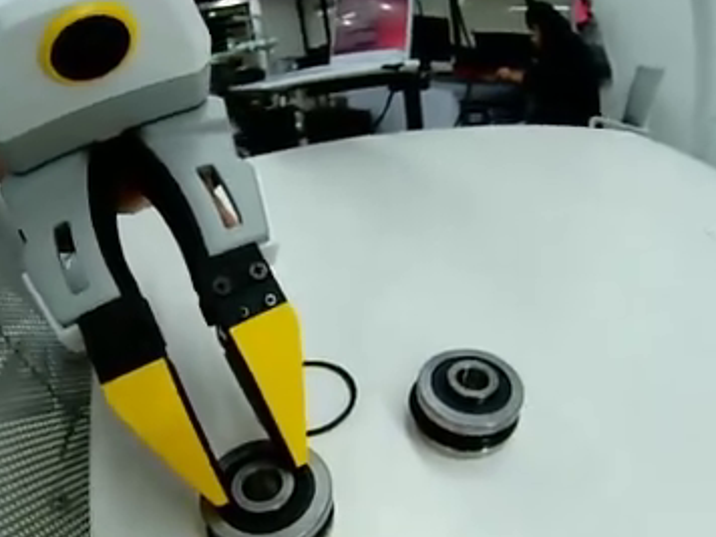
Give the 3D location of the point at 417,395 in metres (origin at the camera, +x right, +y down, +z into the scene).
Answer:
(0.023, 0.046, 0.153)

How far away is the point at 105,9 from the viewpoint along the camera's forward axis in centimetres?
7.8

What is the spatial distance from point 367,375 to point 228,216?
0.095m

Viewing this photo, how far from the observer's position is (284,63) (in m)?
4.621

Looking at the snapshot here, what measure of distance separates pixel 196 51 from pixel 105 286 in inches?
2.86

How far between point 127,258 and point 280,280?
15.4 cm

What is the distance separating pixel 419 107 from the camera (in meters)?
0.805

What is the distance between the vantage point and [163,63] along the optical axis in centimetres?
9.7

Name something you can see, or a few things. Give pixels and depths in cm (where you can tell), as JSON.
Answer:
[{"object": "small metal wheel", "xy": [268, 501], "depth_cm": 10.7}, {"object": "thin loose black ring", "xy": [326, 399]}]

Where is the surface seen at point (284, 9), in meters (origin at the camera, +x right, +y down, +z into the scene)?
(-0.715, -3.260, 4.517)

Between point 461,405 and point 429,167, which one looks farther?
point 429,167

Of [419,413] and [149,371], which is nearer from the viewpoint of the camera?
[149,371]

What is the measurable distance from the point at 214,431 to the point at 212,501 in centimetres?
5.1

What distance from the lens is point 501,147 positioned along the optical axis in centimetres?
57.9

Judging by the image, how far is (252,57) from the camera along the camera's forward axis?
365.3cm

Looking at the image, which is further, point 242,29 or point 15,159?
point 242,29

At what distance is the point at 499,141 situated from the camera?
0.621 metres

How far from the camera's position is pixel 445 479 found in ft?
0.440
